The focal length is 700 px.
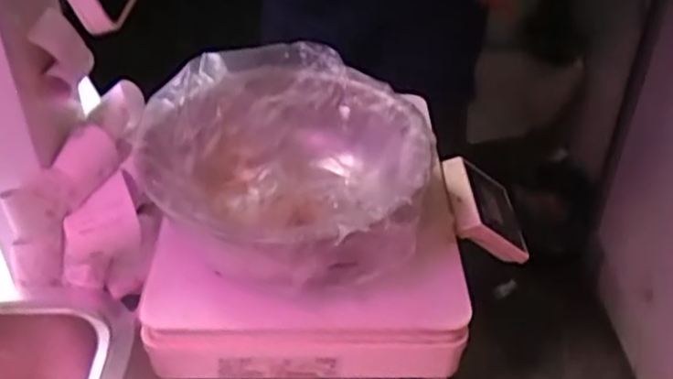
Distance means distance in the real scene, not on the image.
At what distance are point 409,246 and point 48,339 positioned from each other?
29.8 centimetres

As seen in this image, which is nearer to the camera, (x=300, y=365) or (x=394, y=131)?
(x=300, y=365)

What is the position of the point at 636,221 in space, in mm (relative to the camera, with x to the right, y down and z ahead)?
(636, 67, 1481)

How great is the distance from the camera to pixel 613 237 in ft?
5.392

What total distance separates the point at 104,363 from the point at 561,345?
1.392 m

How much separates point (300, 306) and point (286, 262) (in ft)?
0.150

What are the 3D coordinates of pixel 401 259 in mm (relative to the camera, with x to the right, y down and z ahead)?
(48, 52, 518)

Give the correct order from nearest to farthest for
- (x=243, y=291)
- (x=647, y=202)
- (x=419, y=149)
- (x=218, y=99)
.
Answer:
(x=243, y=291) < (x=419, y=149) < (x=218, y=99) < (x=647, y=202)

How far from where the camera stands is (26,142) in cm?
55.7

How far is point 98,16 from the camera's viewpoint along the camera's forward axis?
14.38 inches

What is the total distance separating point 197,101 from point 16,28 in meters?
0.166

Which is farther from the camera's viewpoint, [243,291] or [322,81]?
[322,81]

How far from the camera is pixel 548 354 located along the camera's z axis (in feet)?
5.441

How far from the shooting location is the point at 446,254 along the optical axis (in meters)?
0.592

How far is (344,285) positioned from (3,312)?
0.272 meters

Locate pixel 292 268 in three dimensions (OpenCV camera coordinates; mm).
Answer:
(-32, 57, 501)

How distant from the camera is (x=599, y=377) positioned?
5.306 feet

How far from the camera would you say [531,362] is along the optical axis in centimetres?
165.0

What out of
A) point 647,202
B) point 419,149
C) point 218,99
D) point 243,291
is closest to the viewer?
point 243,291

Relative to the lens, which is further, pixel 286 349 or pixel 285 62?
pixel 285 62

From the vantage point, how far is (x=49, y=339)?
56.1 centimetres

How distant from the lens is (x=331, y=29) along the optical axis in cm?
148.1

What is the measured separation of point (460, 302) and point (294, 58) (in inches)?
11.25
